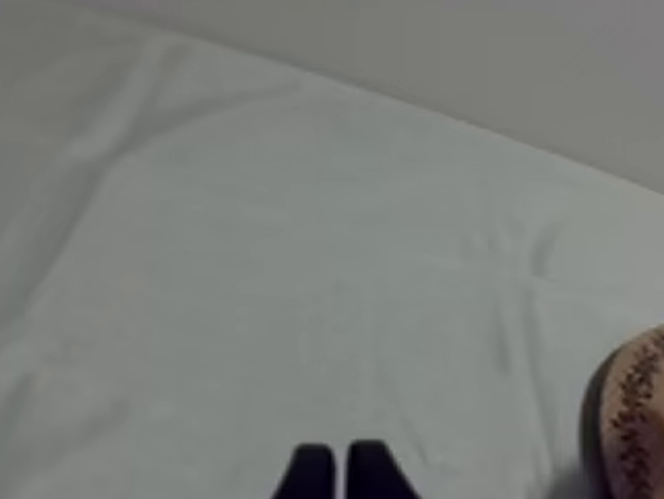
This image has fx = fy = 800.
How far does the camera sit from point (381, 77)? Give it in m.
about 0.674 metres
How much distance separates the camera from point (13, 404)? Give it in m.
about 0.334 metres
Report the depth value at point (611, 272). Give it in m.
about 0.570 metres
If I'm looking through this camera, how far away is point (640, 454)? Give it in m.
about 0.403 metres
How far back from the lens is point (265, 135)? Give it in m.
about 0.569 metres
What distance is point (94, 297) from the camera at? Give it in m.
about 0.401 metres
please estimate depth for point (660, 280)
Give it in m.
about 0.586 metres
